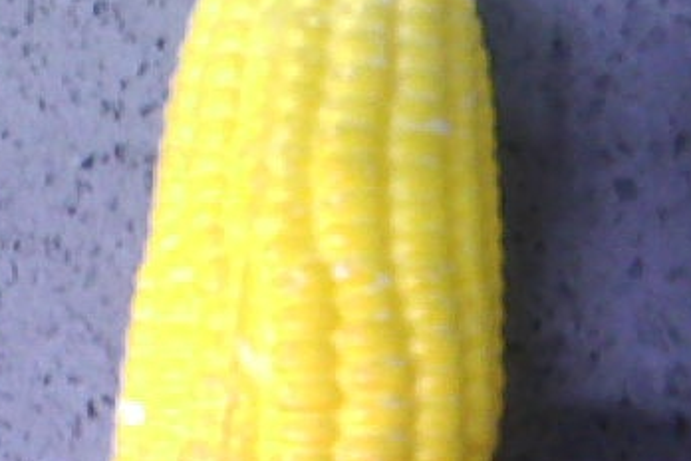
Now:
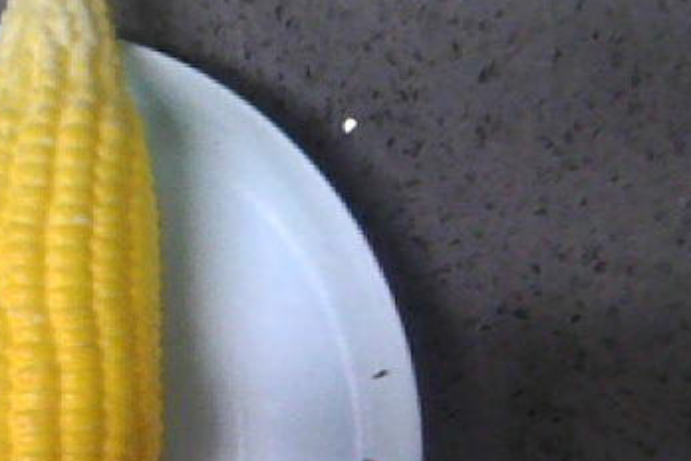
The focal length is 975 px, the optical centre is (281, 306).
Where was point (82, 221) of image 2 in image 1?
moved
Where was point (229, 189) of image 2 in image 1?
out of view
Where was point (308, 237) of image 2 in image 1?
out of view
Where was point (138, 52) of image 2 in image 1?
out of view
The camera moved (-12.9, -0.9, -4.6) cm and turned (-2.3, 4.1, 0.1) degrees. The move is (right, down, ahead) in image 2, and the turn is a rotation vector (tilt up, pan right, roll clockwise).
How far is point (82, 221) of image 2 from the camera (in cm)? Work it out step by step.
Same point in image 1: it moved, so can't triangulate
Estimated depth ≈ 18.4 cm
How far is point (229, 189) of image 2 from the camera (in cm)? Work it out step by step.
Same point in image 1: out of view, so can't triangulate
Estimated depth ≈ 21.0 cm
